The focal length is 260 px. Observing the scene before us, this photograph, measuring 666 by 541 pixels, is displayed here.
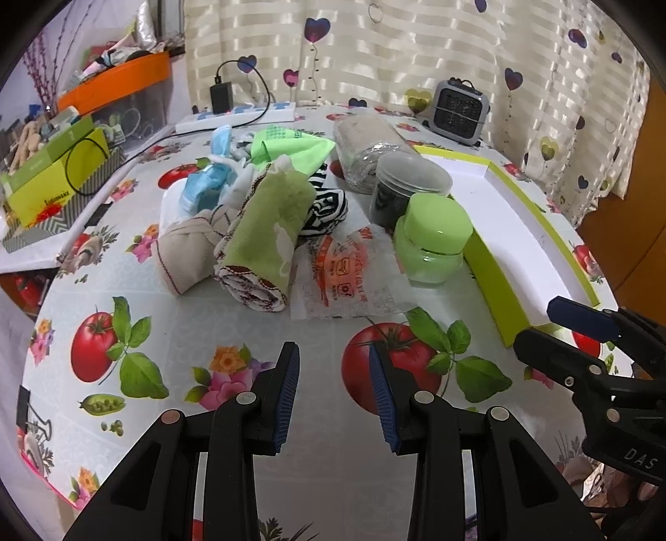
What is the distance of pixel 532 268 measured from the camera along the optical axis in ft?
0.738

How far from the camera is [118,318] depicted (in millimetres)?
159

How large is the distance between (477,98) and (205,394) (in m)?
0.618

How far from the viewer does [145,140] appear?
40.9 centimetres

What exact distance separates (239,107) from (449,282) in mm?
528

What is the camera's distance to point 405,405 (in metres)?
0.075

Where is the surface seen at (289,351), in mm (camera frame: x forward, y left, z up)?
(110, 19, -31)

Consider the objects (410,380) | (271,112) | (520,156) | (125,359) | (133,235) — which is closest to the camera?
(410,380)

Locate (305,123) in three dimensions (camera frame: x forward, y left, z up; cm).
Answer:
(42.1, 5.1, 30.4)

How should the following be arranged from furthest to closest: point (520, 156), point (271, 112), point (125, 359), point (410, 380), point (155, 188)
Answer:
point (520, 156) → point (271, 112) → point (155, 188) → point (125, 359) → point (410, 380)

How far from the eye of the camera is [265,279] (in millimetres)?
150

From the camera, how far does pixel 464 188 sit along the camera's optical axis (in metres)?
0.307

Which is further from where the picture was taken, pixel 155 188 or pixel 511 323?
pixel 155 188

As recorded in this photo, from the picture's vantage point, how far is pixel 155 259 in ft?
0.496

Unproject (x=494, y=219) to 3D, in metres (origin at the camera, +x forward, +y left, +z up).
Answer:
(0.269, -0.203, 0.079)

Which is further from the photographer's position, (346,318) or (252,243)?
(346,318)

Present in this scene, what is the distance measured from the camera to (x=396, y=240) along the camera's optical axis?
18.6 centimetres

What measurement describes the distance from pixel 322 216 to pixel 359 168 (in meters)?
0.078

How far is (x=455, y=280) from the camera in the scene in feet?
0.678

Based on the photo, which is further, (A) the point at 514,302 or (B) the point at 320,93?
(B) the point at 320,93

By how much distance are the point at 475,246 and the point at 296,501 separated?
0.765 ft

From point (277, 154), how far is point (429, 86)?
514 millimetres

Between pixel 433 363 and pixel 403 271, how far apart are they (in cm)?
6.8
